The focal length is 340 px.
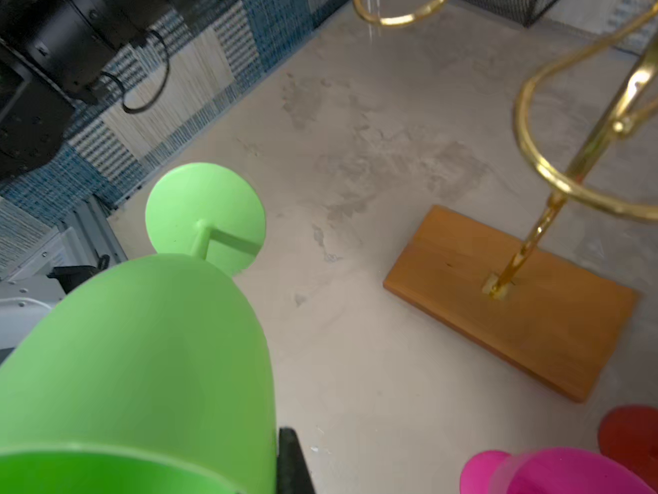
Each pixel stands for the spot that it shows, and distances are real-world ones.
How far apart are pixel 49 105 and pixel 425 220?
40.6cm

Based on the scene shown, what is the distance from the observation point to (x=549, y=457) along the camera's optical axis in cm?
22.6

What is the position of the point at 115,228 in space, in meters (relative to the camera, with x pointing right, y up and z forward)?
(-0.394, 0.032, 0.568)

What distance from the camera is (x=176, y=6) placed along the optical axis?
236mm

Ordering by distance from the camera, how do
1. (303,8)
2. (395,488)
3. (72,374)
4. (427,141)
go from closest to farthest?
(72,374)
(395,488)
(427,141)
(303,8)

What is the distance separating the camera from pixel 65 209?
591 millimetres

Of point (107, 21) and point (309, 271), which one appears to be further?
point (309, 271)

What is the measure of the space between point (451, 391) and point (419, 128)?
352mm

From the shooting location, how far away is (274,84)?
2.128ft

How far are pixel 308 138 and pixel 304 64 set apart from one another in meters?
0.17

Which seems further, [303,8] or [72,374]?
[303,8]

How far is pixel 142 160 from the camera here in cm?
65.0

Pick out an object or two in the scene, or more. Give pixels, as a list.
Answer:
- wine glass rack (512, 303)

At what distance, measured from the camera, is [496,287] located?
0.40m

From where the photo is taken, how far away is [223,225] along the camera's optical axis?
0.19m

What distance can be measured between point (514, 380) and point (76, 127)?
2.368ft

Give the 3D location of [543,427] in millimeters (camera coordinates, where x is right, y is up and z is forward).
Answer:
(206, -167, 366)

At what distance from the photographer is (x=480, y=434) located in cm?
36.9
